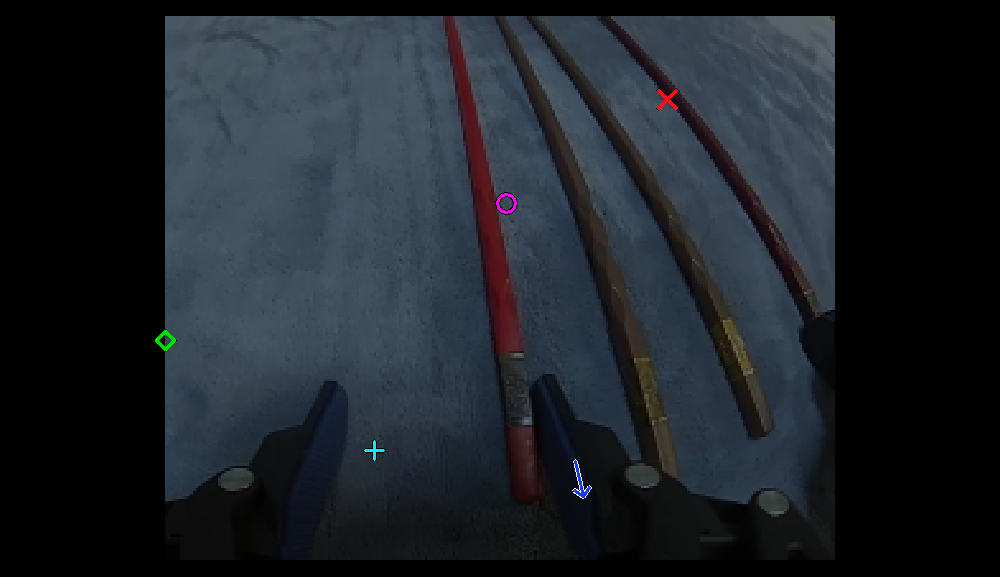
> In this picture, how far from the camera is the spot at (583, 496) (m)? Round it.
0.08 m.
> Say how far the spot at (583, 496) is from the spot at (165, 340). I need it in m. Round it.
0.13 m.
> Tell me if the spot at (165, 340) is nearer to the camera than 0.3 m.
Yes.
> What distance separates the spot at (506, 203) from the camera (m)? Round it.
0.15 m.
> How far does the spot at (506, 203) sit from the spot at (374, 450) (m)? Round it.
0.09 m.
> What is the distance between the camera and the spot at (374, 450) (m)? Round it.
0.11 m.
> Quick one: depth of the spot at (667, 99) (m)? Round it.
0.19 m.
